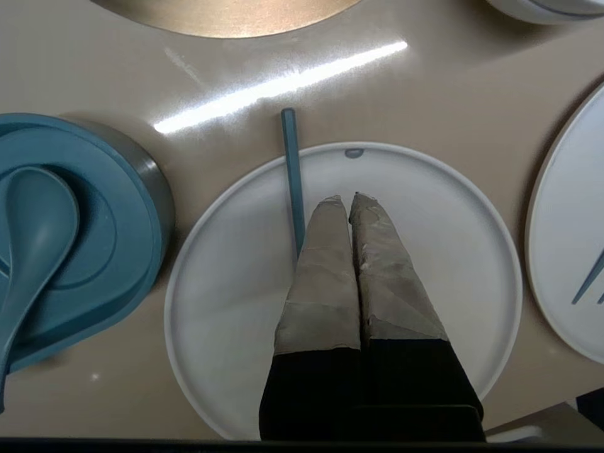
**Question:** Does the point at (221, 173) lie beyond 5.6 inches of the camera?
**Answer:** Yep.

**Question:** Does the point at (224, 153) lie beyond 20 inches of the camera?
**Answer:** Nope.

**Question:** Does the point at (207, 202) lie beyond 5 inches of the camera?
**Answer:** Yep.

